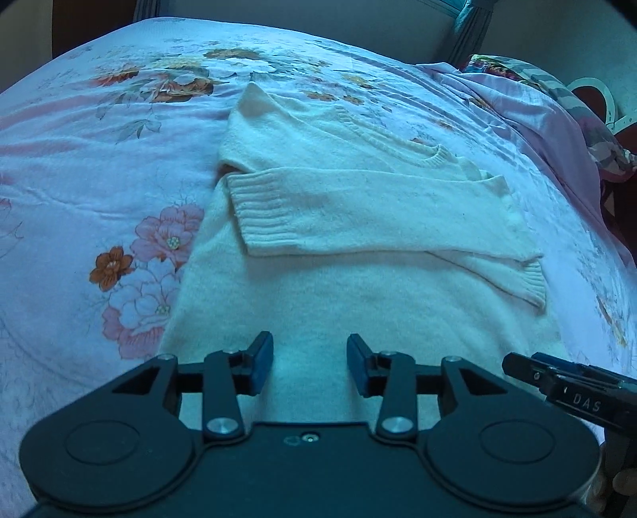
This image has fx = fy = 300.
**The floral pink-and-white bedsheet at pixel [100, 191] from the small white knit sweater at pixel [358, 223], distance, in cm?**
21.7 centimetres

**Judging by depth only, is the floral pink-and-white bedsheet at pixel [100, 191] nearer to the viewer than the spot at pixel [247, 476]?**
Nope

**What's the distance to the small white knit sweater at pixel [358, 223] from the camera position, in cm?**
22.5 centimetres

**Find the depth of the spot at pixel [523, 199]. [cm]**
40.1 centimetres

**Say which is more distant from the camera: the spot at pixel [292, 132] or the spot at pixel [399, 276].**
The spot at pixel [292, 132]

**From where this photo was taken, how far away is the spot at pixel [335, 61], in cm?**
59.9 centimetres

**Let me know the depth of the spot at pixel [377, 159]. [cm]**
30.1 centimetres

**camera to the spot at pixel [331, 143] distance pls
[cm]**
29.7 centimetres

